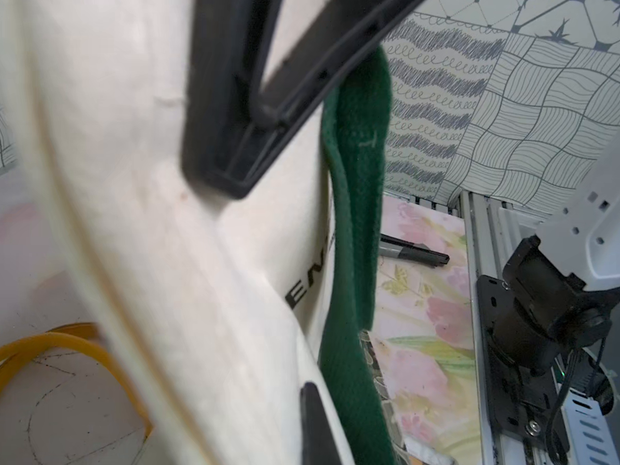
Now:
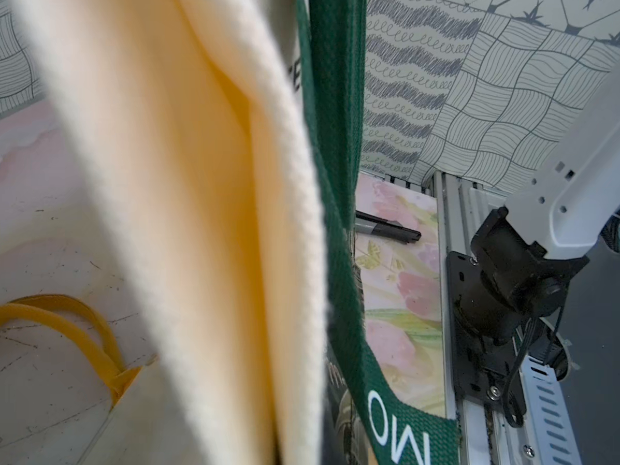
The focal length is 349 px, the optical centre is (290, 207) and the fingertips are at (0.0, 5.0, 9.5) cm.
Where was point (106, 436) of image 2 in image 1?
out of view
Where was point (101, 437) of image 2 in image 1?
out of view
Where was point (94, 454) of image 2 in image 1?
out of view
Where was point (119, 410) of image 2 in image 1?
[151, 444]
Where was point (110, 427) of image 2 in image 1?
[143, 460]
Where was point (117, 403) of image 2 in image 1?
[150, 434]
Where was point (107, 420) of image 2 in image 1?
[141, 450]
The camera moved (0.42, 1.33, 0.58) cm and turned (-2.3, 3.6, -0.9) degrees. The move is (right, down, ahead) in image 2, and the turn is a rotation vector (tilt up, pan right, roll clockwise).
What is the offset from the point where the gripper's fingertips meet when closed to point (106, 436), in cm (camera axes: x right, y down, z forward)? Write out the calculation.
Same point in image 1: out of view, so can't triangulate
Estimated depth ≈ 27.2 cm
Right of the camera ≈ -14.3 cm
Down from the camera ≈ 16.7 cm
From the fingertips = (right, down, depth) − fingertips = (-14.3, 16.7, 27.2) − (0.0, 5.0, 9.5) = (-14.3, 11.7, 17.7) cm
Is that point where the fingertips would close? no
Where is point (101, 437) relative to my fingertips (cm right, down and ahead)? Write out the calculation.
Same point in image 1: out of view, so can't triangulate
Estimated depth ≈ 27.1 cm
Right of the camera ≈ -14.7 cm
Down from the camera ≈ 16.7 cm
From the fingertips = (right, down, depth) − fingertips = (-14.7, 16.7, 27.1) − (0.0, 5.0, 9.5) = (-14.7, 11.7, 17.6) cm
Is that point where the fingertips would close? no
